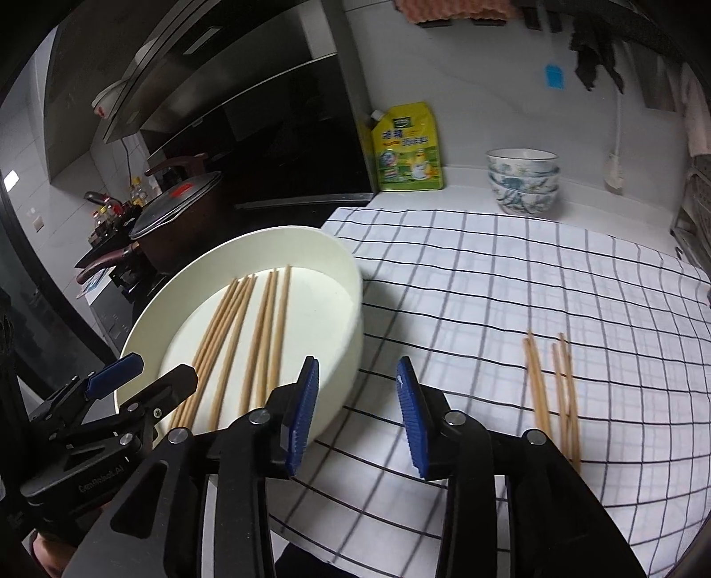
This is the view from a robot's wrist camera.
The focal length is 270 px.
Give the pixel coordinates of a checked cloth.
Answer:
(489, 276)
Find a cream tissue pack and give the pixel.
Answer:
not found
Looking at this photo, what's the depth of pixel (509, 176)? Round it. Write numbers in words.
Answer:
thirty-one centimetres
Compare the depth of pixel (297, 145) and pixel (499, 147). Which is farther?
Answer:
pixel (297, 145)
